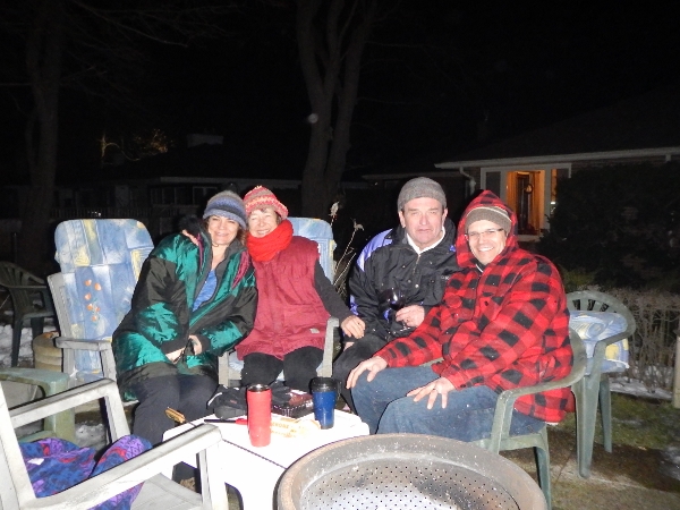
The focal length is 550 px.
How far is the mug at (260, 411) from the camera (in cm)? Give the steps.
Edge pixels: (258, 384), (258, 447)
Physical span: about 19.6 cm
Span in the image = 447 - 384 = 63 px
Depth = focal length * physical span / span in the image = 550 * 19.6 / 63 = 171.1 cm
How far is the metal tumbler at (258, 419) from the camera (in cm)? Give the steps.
Edge pixels: (258, 384), (258, 447)
Physical span: about 19.6 cm
Span in the image = 447 - 384 = 63 px
Depth = focal length * physical span / span in the image = 550 * 19.6 / 63 = 171.1 cm
